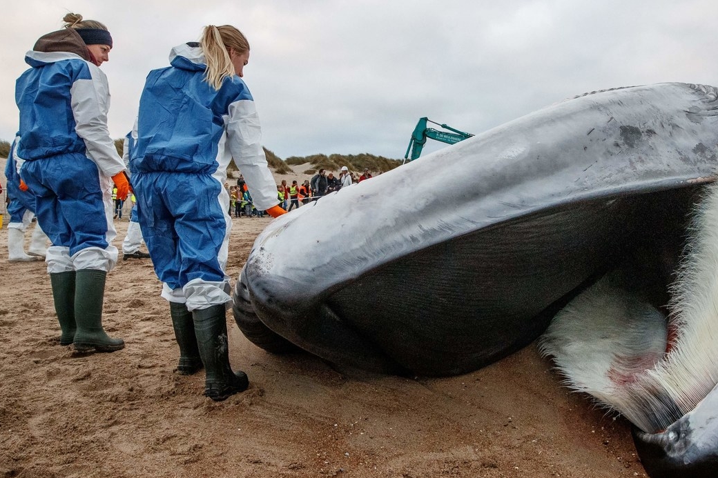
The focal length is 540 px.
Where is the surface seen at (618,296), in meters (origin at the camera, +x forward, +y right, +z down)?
(2.43, 1.24, 0.27)

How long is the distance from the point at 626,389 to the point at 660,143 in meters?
1.01

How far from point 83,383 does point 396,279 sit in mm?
1992

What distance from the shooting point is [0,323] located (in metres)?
4.33

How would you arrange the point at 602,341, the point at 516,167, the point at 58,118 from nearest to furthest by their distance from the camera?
the point at 516,167, the point at 602,341, the point at 58,118

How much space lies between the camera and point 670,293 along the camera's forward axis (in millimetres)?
2212

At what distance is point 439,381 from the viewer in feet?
8.37

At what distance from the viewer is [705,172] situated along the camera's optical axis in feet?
6.81

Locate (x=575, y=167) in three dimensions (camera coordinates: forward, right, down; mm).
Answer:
(1956, 828, -274)

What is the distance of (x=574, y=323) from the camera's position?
2.49m

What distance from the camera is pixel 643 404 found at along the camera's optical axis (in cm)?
195

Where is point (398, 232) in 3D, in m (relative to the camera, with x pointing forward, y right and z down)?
(1.92, 0.15, -0.02)

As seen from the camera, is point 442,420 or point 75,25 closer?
point 442,420

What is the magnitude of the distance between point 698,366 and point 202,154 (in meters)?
2.39

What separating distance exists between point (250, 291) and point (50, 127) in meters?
2.14

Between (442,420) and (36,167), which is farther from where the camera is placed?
(36,167)

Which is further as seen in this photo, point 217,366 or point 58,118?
point 58,118

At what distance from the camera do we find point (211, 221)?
2752 mm

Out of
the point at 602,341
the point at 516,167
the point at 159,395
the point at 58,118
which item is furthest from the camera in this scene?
the point at 58,118

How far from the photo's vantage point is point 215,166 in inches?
110

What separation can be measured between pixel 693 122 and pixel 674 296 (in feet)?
2.51

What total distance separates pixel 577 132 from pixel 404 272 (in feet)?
2.89

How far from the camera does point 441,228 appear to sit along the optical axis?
1.91m
